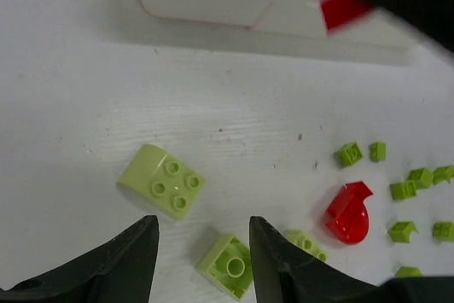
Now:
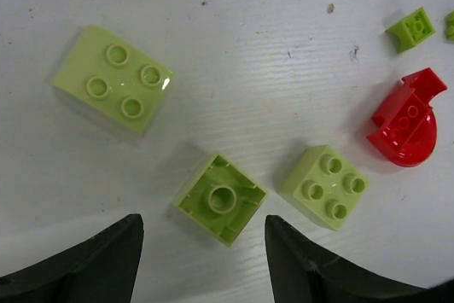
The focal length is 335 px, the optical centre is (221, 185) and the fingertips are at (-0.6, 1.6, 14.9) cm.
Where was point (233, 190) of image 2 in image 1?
[242, 260]
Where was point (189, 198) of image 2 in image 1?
[214, 266]
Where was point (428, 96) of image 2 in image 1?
[362, 198]
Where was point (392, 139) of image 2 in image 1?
[342, 226]
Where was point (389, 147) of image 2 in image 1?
[340, 231]
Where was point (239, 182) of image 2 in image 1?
[246, 255]
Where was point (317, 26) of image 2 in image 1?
[291, 148]
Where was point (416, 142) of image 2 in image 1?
[356, 228]
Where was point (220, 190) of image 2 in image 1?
[234, 261]
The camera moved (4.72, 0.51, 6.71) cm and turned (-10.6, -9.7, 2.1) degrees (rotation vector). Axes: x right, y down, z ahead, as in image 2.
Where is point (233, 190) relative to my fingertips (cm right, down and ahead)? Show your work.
Match in image 1: (242, 260)
Lens distortion: small
Without the rotation = (242, 260) rotated by (10.6, 9.7, -2.1) degrees = (301, 196)
Disparity in x = 301 - 233 = 68 px
Pixels from centre = 301 - 221 = 80 px
Depth = (focal length * move right - pixels from centre * move ahead) / disparity = (335 * 4.72 - 80 * 6.71) / 68 = (1581.2 - 536.8) / 68 = 1044.4 / 68 = 15.4 cm
Right of the camera = (x - centre x) * depth / focal length = (233 - 221) * 15.4 / 335 = 0.6 cm
Down from the camera = (y - centre y) * depth / focal length = (190 - 185) * 15.4 / 335 = 0.2 cm
From the fingertips = (right, down, depth) - fingertips = (0.6, 0.2, 15.4) - (-0.6, 1.6, 14.9) = (1.2, -1.4, 0.5) cm
Would the fingertips close on that exact spot? maybe
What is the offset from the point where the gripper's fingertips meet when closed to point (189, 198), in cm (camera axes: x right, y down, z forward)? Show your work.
Match in image 1: (214, 266)
Lens distortion: small
Without the rotation = (214, 266) rotated by (10.6, 9.7, -2.1) degrees = (272, 202)
Disparity in x = 272 - 189 = 83 px
Pixels from centre = 272 - 221 = 51 px
Depth = (focal length * move right - pixels from centre * move ahead) / disparity = (335 * 4.72 - 51 * 6.71) / 83 = (1581.2 - 342.21) / 83 = 1238.99 / 83 = 14.9 cm
Right of the camera = (x - centre x) * depth / focal length = (189 - 221) * 14.9 / 335 = -1.4 cm
Down from the camera = (y - centre y) * depth / focal length = (198 - 185) * 14.9 / 335 = 0.6 cm
From the fingertips = (right, down, depth) - fingertips = (-1.4, 0.6, 14.9) - (-0.6, 1.6, 14.9) = (-0.8, -1.0, 0.0) cm
Would the fingertips close on that exact spot? maybe
